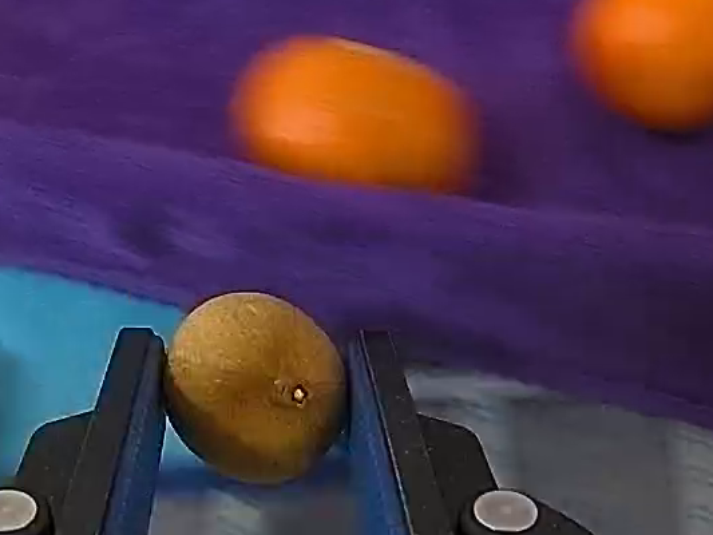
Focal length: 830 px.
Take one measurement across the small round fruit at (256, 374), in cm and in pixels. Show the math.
Physical span ≈ 2.7 cm
Endpoints: (256, 293), (256, 483)
Apparent span = 483 - 293 = 190 px
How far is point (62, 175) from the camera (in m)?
0.143
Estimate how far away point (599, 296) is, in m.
0.124
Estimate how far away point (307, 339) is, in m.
0.108
